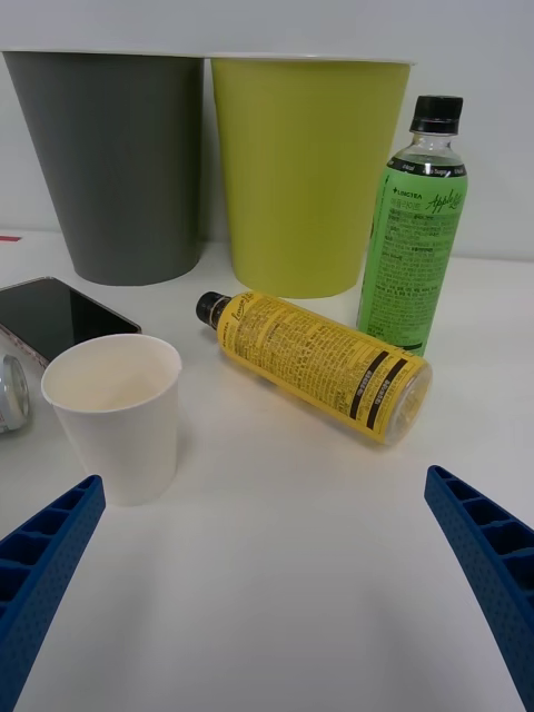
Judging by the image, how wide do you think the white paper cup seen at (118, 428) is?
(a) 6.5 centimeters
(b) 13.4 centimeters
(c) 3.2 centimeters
(a)

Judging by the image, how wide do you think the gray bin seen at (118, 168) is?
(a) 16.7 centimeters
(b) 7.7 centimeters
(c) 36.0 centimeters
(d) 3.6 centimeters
(a)

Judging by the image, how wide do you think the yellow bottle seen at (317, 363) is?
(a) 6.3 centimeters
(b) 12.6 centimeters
(a)

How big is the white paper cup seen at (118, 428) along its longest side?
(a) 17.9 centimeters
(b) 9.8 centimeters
(b)

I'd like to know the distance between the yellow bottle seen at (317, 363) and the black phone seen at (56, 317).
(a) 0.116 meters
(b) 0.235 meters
(b)

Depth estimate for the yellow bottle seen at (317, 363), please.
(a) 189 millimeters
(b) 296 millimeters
(b)

